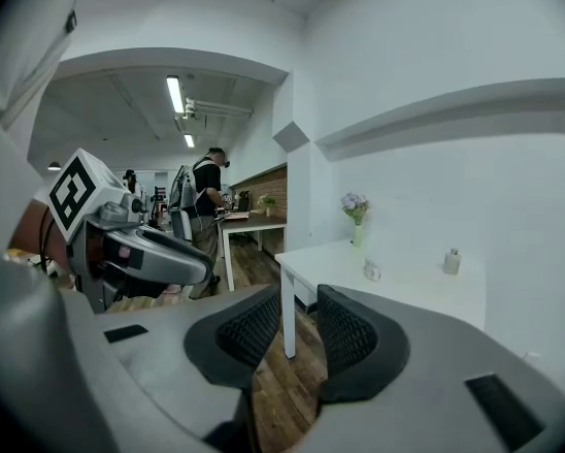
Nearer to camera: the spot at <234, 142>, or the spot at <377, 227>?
the spot at <377, 227>
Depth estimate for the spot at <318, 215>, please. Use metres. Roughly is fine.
about 1.2 metres
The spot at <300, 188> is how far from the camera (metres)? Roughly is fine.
about 1.3 metres
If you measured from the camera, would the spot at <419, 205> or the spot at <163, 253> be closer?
the spot at <163, 253>
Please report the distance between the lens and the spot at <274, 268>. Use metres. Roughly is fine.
about 2.5 metres
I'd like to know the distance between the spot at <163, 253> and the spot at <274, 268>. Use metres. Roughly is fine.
about 2.5 metres
